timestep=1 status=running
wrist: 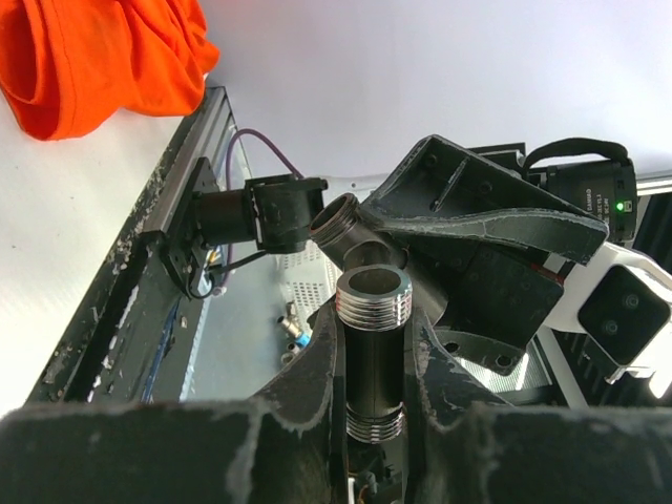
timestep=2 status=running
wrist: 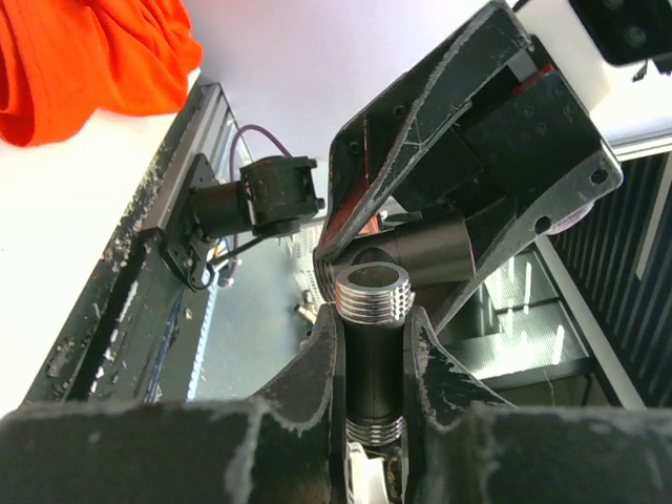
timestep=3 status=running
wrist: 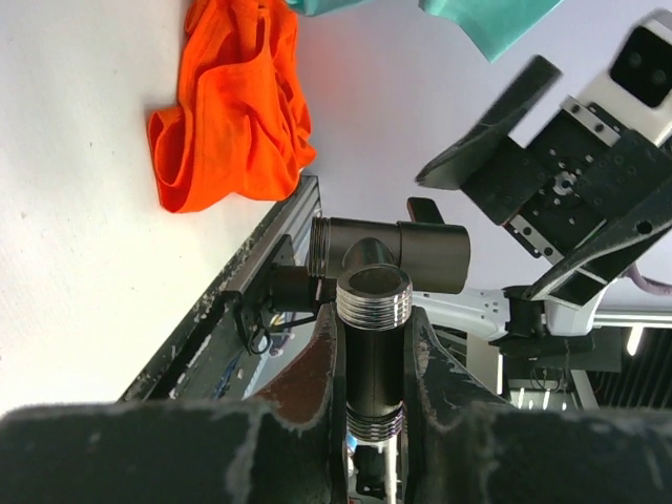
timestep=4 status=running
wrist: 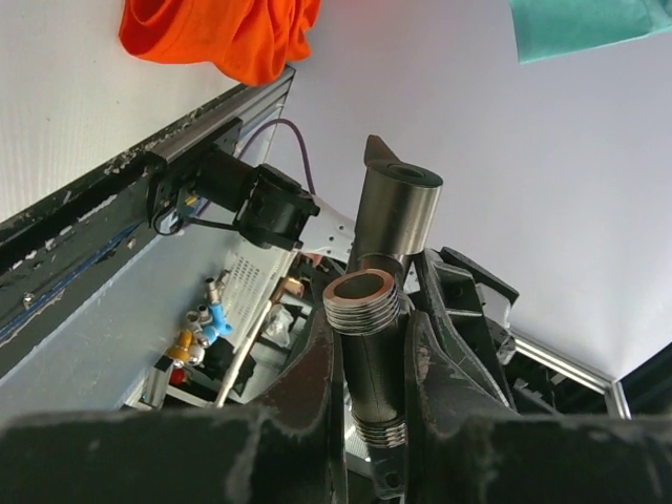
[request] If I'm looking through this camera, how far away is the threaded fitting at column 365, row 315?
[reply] Around 11.4 cm
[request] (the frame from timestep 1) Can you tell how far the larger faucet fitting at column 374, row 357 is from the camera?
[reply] Around 9.6 cm
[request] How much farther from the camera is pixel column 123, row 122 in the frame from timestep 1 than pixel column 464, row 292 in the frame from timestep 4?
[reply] 18.1 cm
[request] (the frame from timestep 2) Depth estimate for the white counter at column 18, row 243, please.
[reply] Around 31.0 cm
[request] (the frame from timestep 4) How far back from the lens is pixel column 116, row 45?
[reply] Around 32.8 cm
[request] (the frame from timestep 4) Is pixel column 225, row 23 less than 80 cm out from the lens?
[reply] Yes
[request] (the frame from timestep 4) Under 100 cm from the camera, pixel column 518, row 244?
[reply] Yes
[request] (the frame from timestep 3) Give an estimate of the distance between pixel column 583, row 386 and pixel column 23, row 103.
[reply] Around 533.2 cm
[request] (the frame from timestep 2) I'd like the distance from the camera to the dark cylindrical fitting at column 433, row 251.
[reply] Around 17.6 cm
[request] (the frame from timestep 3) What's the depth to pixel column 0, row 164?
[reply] Around 25.6 cm
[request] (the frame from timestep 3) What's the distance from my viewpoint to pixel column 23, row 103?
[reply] Around 26.8 cm
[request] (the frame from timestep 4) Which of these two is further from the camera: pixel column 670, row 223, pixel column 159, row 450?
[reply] Pixel column 670, row 223
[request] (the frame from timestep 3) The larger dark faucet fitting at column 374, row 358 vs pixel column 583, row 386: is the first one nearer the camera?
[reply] Yes
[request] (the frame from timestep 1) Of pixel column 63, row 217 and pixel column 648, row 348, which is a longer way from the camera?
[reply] Pixel column 63, row 217
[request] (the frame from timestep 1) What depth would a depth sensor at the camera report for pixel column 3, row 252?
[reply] Around 27.2 cm
